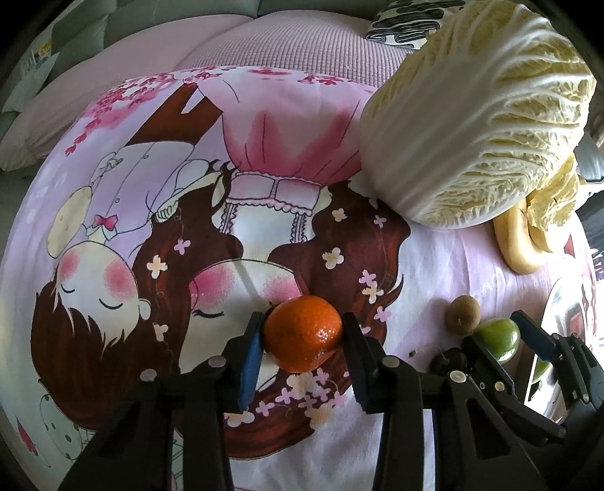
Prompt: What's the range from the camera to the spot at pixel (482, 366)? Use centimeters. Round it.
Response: About 10 centimeters.

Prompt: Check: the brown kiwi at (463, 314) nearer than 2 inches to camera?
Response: No.

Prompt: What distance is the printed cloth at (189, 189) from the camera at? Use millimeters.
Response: About 140 millimeters.

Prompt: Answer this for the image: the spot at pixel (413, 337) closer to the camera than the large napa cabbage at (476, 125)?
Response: No.

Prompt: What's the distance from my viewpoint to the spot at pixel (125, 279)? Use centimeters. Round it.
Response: About 12 centimeters.

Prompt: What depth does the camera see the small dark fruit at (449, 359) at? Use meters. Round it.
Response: About 0.12 meters.

